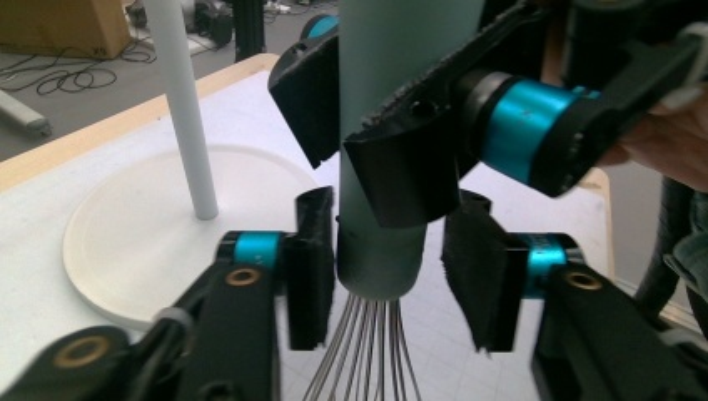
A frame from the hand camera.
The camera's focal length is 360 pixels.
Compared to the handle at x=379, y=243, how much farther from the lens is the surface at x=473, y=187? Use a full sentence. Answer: The depth offset of the surface at x=473, y=187 relative to the handle at x=379, y=243 is 31.4 centimeters.
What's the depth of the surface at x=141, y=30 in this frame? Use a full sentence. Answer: The z-distance from the camera to the surface at x=141, y=30 is 211.6 centimeters.
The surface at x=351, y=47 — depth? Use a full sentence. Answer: The range from the camera to the surface at x=351, y=47 is 8.7 centimeters.
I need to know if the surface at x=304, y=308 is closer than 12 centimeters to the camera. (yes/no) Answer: Yes.
